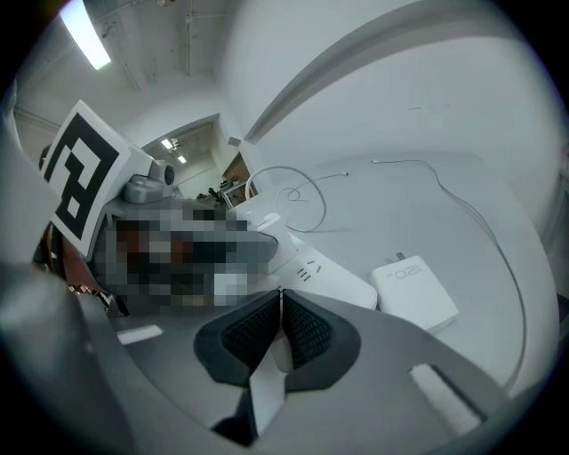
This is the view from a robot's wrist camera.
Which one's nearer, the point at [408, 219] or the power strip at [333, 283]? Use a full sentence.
The nearer to the camera, of the point at [408, 219] and the power strip at [333, 283], is the power strip at [333, 283].
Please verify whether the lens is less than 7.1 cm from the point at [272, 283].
Nope
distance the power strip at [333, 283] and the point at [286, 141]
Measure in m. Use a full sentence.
The vector from the power strip at [333, 283] to the point at [286, 141] has a length of 1.826 m.
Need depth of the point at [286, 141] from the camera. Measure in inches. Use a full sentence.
The camera sees the point at [286, 141] at a depth of 61.0 in.
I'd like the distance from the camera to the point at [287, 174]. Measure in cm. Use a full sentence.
From the viewpoint of this photo, the point at [287, 174] is 197.3 cm away.
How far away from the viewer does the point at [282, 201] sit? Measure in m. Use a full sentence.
The z-distance from the camera to the point at [282, 201] is 0.490 m.
